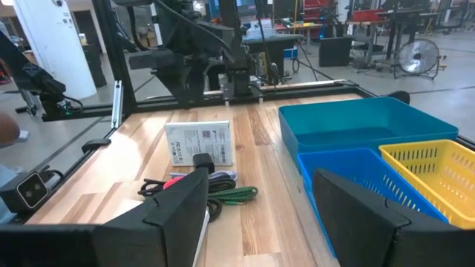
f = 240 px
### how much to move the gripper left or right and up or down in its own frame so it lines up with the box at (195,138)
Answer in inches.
3.6 inches left and 4.1 inches down

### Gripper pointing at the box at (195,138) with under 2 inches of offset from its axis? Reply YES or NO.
NO

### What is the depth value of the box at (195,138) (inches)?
About 17.2 inches

